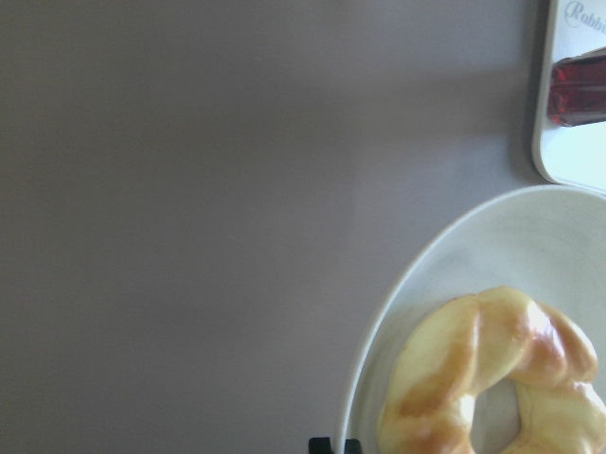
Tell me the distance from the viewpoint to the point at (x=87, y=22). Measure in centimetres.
25.3
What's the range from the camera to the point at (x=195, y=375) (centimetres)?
28.0
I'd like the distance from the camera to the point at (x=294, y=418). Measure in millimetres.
311
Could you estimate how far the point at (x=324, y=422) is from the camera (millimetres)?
321
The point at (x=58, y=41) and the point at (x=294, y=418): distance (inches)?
11.0
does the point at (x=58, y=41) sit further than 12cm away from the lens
yes
